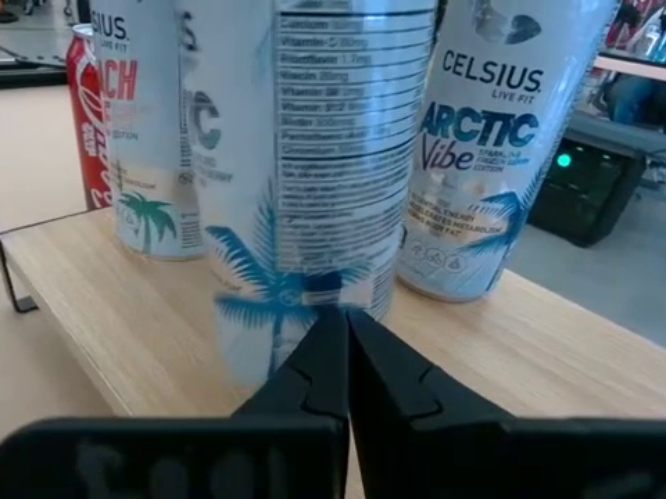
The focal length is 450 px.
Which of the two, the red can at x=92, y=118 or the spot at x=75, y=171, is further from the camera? spot at x=75, y=171
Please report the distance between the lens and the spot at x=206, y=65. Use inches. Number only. 3.8
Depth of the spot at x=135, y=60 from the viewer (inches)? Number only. 6.0
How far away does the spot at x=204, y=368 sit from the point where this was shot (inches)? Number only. 6.1
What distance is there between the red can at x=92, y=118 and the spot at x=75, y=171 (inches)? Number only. 5.6
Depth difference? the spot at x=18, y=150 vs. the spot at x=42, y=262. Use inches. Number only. 7.9
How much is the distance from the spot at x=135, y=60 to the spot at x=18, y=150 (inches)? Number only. 12.8
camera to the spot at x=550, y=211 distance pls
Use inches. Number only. 88.1
